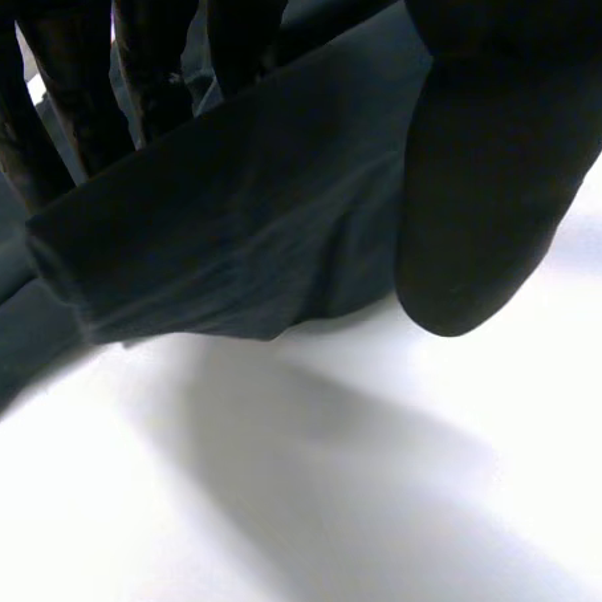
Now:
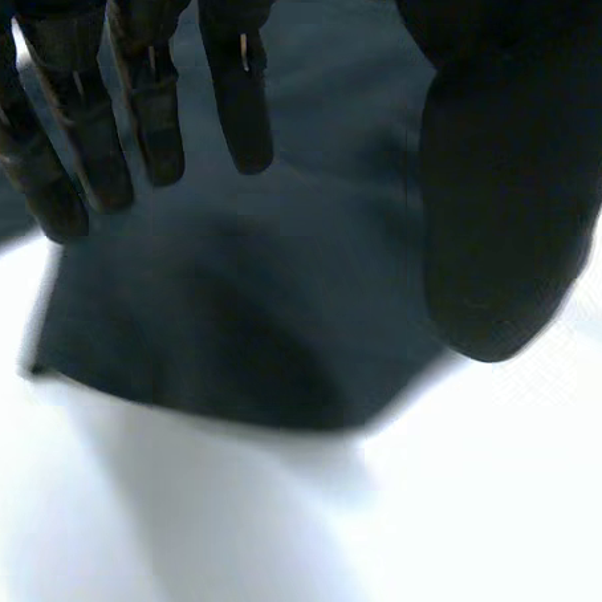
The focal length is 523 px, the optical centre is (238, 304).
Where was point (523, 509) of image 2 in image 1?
[590, 479]
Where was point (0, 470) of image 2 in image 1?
[18, 579]
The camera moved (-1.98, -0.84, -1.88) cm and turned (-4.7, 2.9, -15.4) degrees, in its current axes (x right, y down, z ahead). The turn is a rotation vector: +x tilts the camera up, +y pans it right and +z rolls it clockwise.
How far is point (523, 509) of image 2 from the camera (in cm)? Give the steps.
In image 1: (590, 479)
Lens distortion: small
Without the rotation = (590, 479) rotated by (4.7, -2.9, 15.4) degrees = (494, 506)
Shift in x = 494 - 523 = -29 px
Pixels from centre = 494 - 238 = 256 px
Depth = (focal length * move right - pixels from centre * move ahead) / shift = (523 * (-1.98) - 256 * (-1.88)) / (-29) = (-1035.54 - (-481.28)) / (-29) = -554.26 / (-29) = 19.1 cm
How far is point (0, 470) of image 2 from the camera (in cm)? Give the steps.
In image 1: (18, 579)
Lens distortion: small
Without the rotation = (18, 579) rotated by (4.7, -2.9, 15.4) degrees = (-65, 463)
Shift in x = -65 - 0 = -65 px
Pixels from centre = -65 - 238 = -303 px
Depth = (focal length * move right - pixels from centre * move ahead) / shift = (523 * (-1.98) - (-303) * (-1.88)) / (-65) = (-1035.54 - 569.64) / (-65) = -1605.18 / (-65) = 24.7 cm
